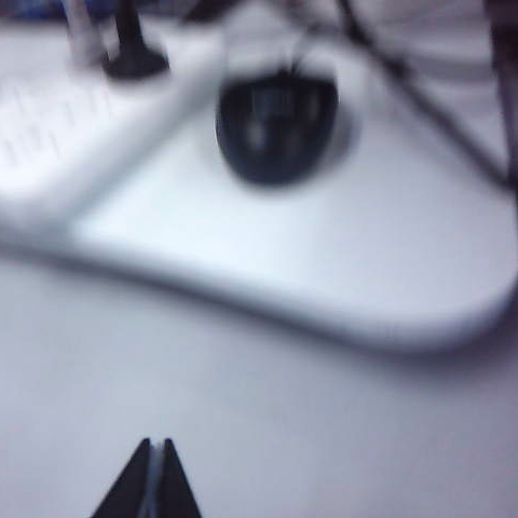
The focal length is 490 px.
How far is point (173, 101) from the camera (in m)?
0.275
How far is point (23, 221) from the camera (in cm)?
22.2
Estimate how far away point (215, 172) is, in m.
0.246
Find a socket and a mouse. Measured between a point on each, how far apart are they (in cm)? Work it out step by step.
Socket: pixel (55, 140), depth ≈ 23.5 cm
Mouse: pixel (276, 123), depth ≈ 22.7 cm
Offset across the image ≈ 10.5 cm
Depth offset = 23.5 - 22.7 = 0.8 cm
Distance = √(offset across the image² + depth offset²) = √(10.5² + 0.8²) = 10.5 cm
